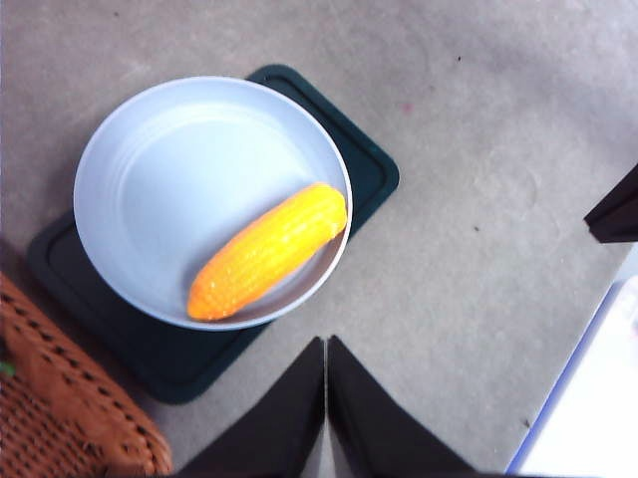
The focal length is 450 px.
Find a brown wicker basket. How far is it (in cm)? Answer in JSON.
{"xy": [70, 423], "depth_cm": 28.3}
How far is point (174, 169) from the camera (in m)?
0.37
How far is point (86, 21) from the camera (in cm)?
40.4
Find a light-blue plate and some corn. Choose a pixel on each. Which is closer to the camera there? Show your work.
Light-blue plate: at (197, 154), depth ≈ 37.6 cm
Corn: at (284, 238), depth ≈ 32.0 cm
Compare the depths: 32.0 < 37.6
Closer: corn
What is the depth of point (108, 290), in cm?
32.8
